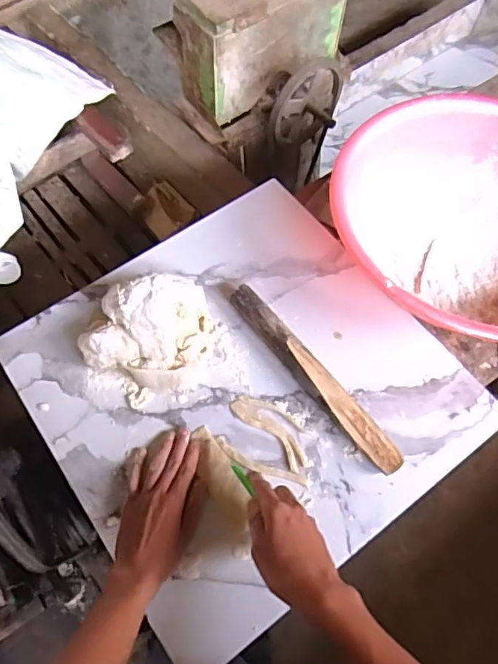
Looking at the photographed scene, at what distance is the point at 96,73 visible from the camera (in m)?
1.267

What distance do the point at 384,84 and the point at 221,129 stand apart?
1.272 m

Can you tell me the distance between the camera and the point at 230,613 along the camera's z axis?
1.921ft

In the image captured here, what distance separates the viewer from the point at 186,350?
69.5 centimetres

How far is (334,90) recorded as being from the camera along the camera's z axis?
1162mm

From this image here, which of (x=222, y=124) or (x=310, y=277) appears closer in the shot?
(x=310, y=277)

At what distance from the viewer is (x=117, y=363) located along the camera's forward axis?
2.239 feet

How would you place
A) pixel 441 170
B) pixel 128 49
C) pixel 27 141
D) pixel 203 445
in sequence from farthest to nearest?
pixel 128 49
pixel 27 141
pixel 441 170
pixel 203 445

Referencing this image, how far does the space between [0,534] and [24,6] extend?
55.82 inches

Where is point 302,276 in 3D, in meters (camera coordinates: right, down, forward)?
(0.078, -0.080, 0.783)

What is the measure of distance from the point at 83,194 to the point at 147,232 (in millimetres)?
200

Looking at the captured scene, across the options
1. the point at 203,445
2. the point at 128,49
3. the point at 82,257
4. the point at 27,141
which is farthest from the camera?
the point at 128,49

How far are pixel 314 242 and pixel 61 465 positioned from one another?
0.467 meters

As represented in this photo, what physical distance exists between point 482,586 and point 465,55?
2.001 metres

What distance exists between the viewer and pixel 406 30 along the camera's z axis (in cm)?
199.4

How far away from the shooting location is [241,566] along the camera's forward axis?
1.990ft

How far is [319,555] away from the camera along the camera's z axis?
513 mm

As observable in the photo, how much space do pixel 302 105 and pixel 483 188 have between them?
0.443m

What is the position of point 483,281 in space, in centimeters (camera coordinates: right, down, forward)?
(34.2, -7.4, 78.7)

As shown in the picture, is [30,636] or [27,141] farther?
[27,141]

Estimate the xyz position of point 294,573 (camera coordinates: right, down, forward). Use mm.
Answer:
(41, 218, 491)

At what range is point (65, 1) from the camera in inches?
56.98

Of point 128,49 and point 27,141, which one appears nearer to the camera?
point 27,141
